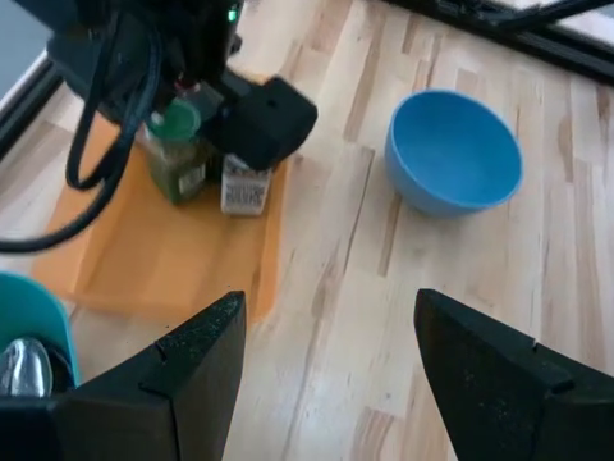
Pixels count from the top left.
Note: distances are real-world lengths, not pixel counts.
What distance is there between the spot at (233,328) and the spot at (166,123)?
0.283 m
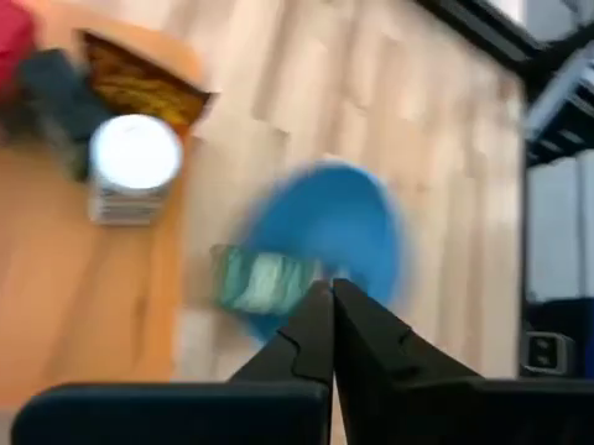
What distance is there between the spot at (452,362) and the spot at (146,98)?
0.245 m
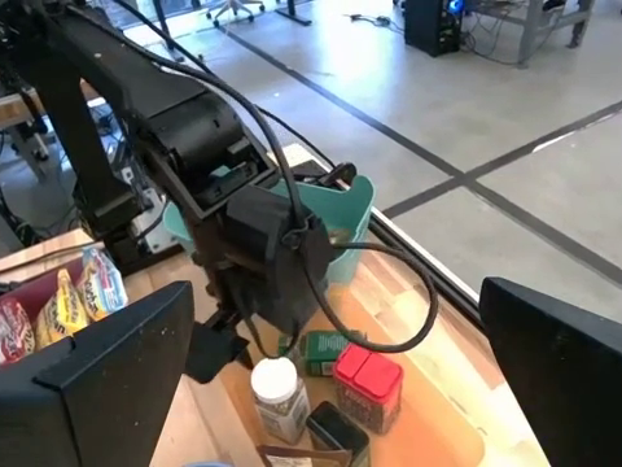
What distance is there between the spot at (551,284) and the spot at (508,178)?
0.704 m
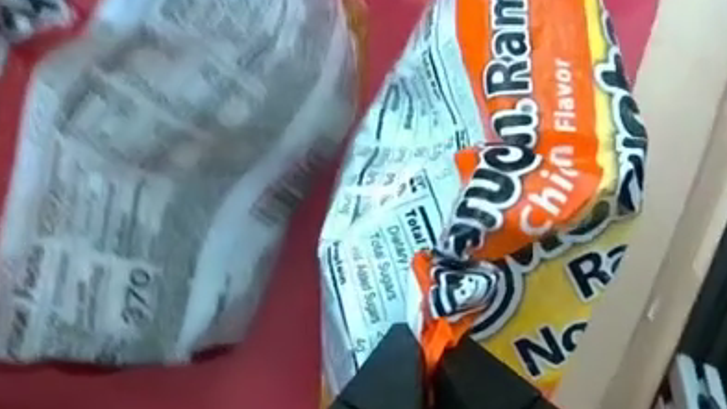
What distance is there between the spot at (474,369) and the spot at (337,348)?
0.033 m
